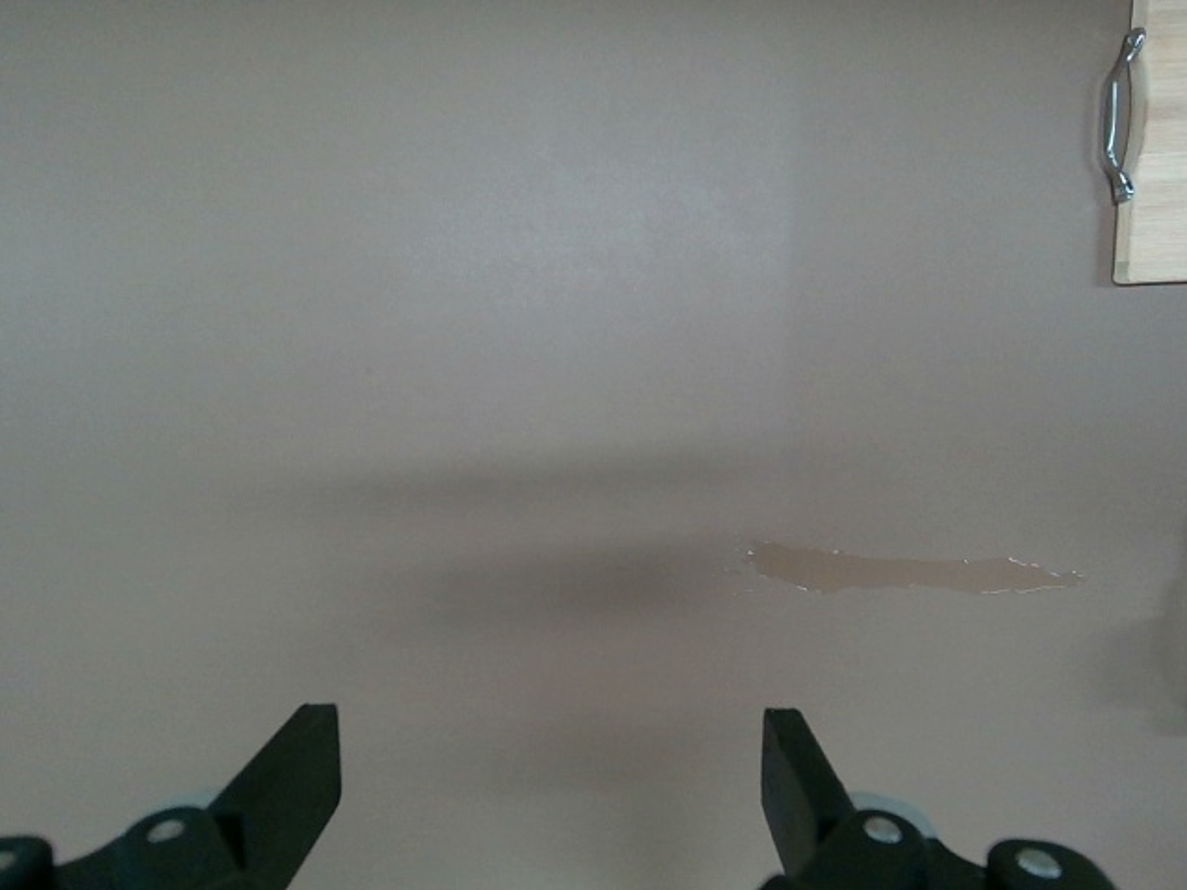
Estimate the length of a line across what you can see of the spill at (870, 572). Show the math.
Physical span ~ 26.9 cm
Edge pixels: (753, 564), (1071, 586)
Apparent span = sqrt((1071 - 753)**2 + (586 - 564)**2) = 319 px
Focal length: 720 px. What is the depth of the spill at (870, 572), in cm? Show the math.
Distance = focal length * physical span / apparent span = 720 * 26.9 / 319 = 60.7 cm
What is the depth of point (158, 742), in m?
0.585
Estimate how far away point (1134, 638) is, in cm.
60.2
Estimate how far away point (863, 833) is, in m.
0.103
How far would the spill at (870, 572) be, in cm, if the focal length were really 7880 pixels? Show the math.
Distance = focal length * physical span / apparent span = 7880 * 26.9 / 319 = 664.5 cm
